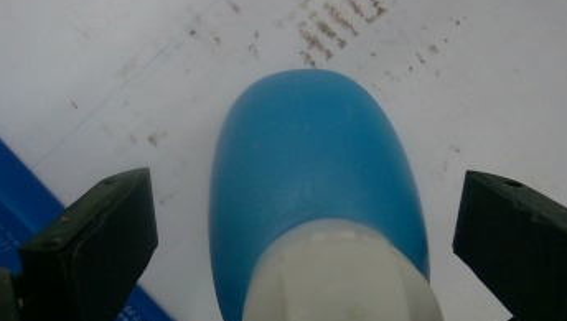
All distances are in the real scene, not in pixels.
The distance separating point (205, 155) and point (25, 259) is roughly 18.5 cm.
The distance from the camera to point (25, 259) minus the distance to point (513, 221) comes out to -2.1 cm.
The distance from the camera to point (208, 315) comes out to 25.3 cm.
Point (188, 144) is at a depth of 24.0 cm.
